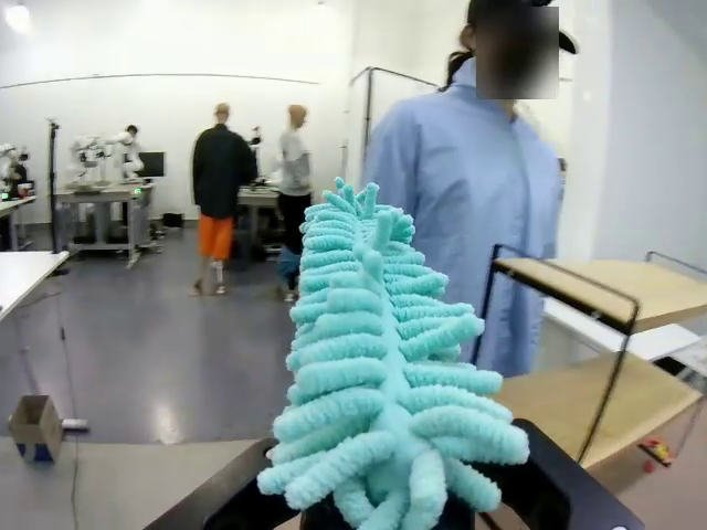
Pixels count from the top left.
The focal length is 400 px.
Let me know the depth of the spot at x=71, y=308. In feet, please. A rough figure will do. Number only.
10
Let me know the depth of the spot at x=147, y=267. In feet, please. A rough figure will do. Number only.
14
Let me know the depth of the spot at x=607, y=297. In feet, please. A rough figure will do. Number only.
1
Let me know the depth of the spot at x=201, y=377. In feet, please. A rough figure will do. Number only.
8
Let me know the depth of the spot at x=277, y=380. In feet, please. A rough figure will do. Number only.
8
